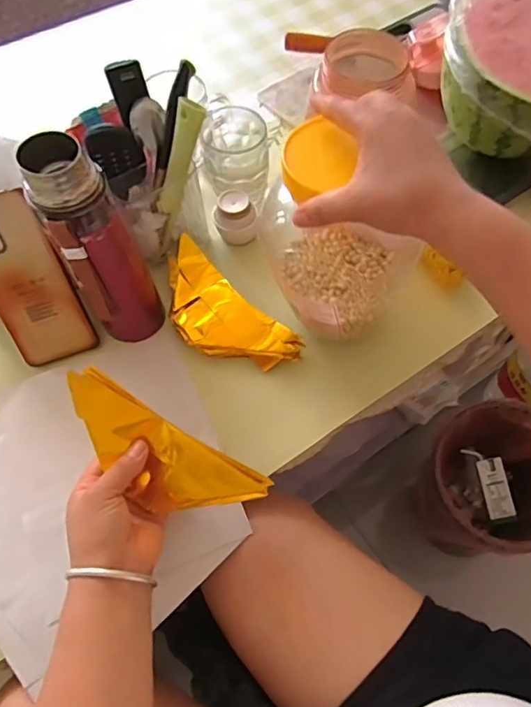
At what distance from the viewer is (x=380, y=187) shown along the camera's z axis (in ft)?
1.147

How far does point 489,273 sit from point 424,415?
0.540 meters

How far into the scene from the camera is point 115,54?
0.874 m

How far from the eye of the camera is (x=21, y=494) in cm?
48.9

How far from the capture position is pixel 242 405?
530 mm

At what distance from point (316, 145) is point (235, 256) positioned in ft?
0.826

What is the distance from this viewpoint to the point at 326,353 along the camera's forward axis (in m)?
0.547

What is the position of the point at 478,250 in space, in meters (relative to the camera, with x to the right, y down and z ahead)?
(0.140, -0.066, 0.323)

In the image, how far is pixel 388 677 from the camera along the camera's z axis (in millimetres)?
429

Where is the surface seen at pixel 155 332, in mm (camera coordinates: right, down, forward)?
(-117, -19, 578)

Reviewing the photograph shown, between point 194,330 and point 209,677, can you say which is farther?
point 209,677

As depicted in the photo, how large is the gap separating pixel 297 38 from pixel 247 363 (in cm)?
50.7

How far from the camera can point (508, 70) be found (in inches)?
21.60

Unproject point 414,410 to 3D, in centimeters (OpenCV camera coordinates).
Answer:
(25.9, 10.1, 83.3)

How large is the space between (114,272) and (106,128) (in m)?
0.141

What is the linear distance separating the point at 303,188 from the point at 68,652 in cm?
37.2

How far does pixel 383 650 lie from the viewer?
426mm

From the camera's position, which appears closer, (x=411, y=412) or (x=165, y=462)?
(x=165, y=462)

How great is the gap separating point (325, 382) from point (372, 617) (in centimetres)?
23.9

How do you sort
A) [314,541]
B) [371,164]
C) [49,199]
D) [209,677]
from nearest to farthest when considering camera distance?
[371,164], [49,199], [314,541], [209,677]

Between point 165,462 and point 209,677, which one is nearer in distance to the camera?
point 165,462

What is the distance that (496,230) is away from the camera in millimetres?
310

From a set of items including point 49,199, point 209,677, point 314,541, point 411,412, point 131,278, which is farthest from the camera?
point 411,412
